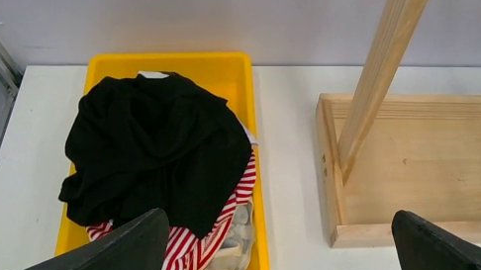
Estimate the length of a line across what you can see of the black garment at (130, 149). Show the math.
True size ≈ 20.0 cm
Edges: (66, 143), (246, 162)
Size in pixels = √((246 − 66)² + (162 − 143)²) = 181 px
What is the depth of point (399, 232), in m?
0.142
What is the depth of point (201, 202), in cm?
42.3
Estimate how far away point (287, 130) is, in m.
0.633
